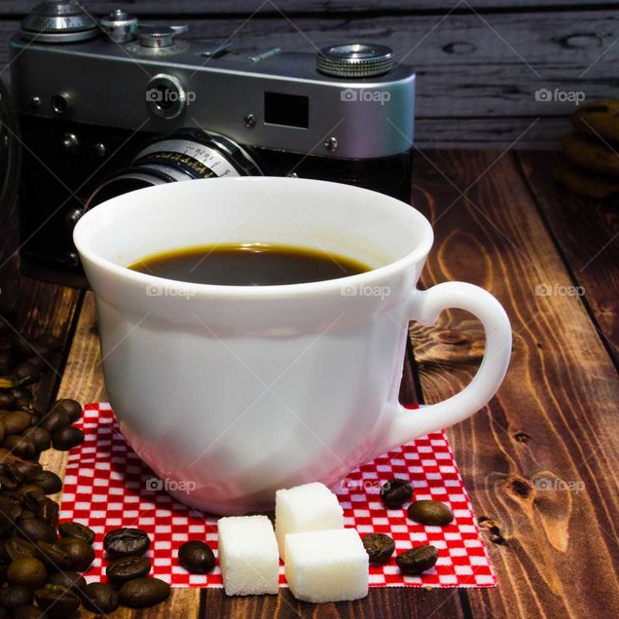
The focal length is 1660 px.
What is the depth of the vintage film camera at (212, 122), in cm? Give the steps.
Endpoints: (21, 140), (414, 140)
Real span: about 11.4 cm
Span in the image = 414 - 21 = 393 px
Depth = focal length * real span / span in the image = 1660 * 11.4 / 393 = 48.2 cm
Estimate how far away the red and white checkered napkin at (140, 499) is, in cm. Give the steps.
Endpoints: (62, 490), (479, 529)
Real span: about 9.7 cm
Span in the image = sqrt((479 - 62)^2 + (529 - 490)^2) = 419 px
Depth = focal length * real span / span in the image = 1660 * 9.7 / 419 = 38.4 cm
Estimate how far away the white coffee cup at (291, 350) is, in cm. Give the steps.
Endpoints: (100, 344), (511, 344)
Real span: about 9.0 cm
Span in the image = 511 - 100 = 411 px
Depth = focal length * real span / span in the image = 1660 * 9.0 / 411 = 36.4 cm
